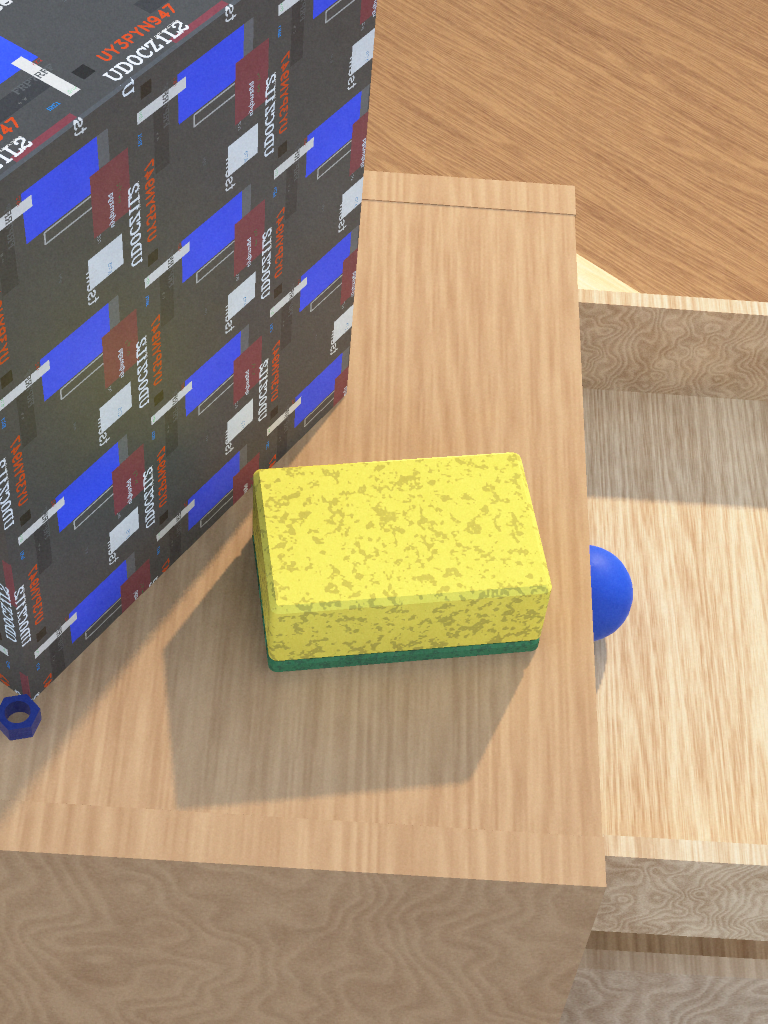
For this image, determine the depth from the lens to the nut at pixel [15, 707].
24.3 inches
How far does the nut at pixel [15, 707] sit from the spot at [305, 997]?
6.0 inches
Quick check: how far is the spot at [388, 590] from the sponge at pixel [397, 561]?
0.5 inches
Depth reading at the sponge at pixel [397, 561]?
24.5 inches
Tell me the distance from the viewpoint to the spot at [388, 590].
24.2 inches
